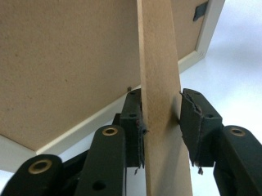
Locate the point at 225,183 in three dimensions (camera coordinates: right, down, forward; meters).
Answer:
(0.035, 0.032, 0.063)

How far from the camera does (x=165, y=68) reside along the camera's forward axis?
9.9 centimetres

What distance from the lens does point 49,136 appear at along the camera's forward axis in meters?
0.178

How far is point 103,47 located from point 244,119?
0.555 feet

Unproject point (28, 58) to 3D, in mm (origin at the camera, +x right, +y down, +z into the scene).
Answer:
(-64, -25, 116)

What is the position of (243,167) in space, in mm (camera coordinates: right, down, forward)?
(34, 21, 50)

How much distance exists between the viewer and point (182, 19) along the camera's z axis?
172 millimetres

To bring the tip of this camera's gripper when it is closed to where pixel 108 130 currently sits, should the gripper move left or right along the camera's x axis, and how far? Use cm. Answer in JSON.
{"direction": "left", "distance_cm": 2.3}

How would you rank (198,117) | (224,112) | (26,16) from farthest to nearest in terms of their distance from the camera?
(224,112) → (26,16) → (198,117)

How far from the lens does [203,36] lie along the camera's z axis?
0.672ft

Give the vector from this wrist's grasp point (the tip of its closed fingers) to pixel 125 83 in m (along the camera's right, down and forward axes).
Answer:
(-0.020, -0.012, 0.084)

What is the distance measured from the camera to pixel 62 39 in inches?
4.72

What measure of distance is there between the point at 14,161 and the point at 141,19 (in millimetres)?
169

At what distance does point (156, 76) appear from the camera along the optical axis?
91mm

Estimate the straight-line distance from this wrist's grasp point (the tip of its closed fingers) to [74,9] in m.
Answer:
0.069

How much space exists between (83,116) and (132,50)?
0.275ft

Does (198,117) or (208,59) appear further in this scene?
(208,59)

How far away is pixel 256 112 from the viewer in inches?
7.54

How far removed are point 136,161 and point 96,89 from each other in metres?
0.106

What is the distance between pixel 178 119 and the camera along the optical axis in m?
0.100

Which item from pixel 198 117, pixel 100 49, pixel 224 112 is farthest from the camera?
pixel 224 112

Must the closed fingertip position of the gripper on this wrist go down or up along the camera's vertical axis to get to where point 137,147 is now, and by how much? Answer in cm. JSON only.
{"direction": "down", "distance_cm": 2.6}

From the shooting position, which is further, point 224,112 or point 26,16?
point 224,112

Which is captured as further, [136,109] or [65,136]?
[65,136]

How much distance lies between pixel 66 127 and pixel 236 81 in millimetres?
208

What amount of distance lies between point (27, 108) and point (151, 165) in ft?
0.366

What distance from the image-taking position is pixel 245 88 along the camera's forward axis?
209 millimetres
